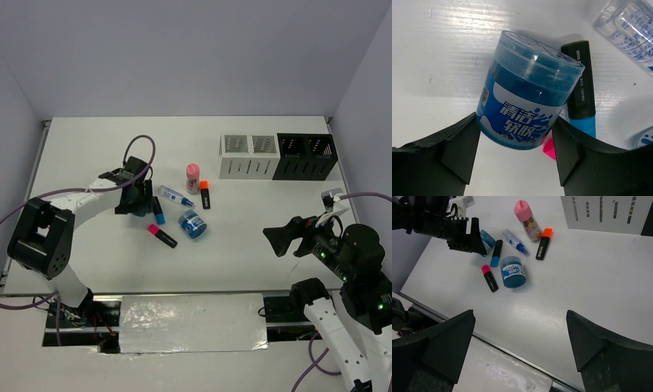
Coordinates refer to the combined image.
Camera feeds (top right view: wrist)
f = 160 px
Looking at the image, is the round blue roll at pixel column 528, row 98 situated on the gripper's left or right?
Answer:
right
